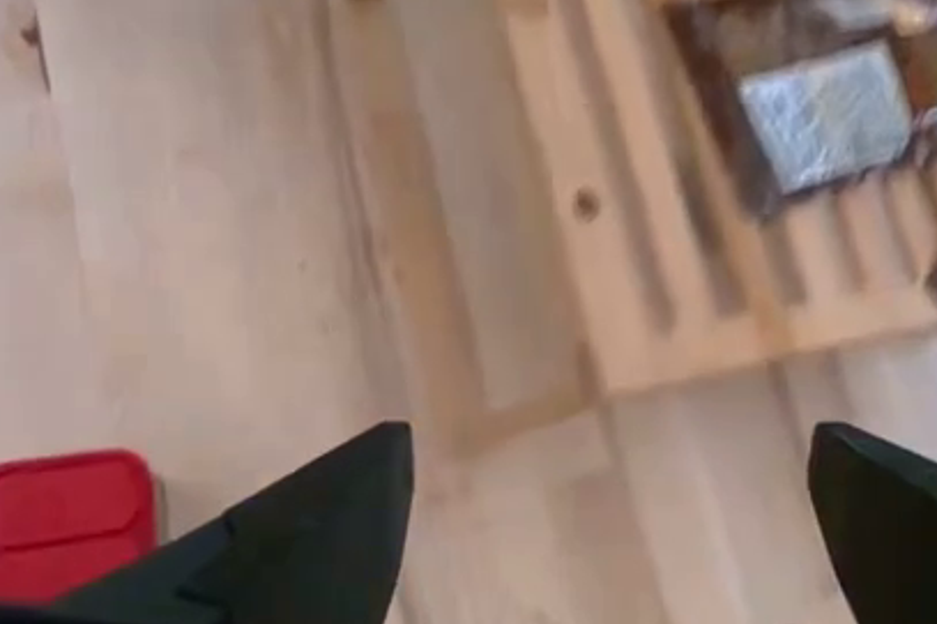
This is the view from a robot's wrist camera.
**Question:** Does the red box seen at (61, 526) appear on the left or right relative to the tool tip?
**Answer:** left

**Question:** To point directly at the red box, which way does the arm need to shift in the wrist camera view, upward or downward?
**Answer:** down

**Question:** How far off is the red box from whoever took this picture, in m?
**Answer:** 0.218m

